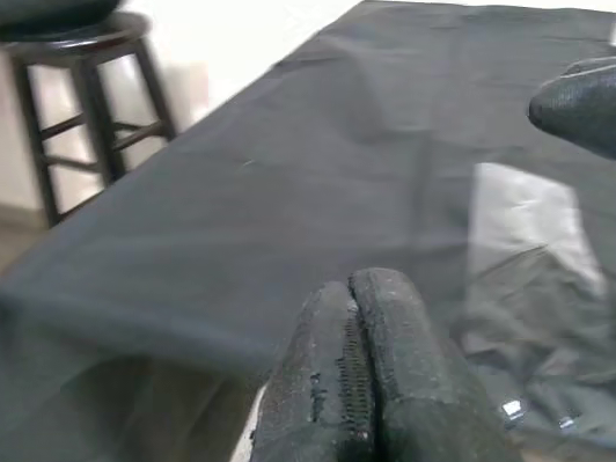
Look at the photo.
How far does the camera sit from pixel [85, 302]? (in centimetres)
18.4

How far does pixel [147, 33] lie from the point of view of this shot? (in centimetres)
84.4

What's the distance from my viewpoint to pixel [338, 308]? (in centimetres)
7.6

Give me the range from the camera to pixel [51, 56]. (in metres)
0.816

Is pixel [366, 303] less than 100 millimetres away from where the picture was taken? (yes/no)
Yes.

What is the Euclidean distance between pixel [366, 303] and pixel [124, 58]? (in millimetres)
949

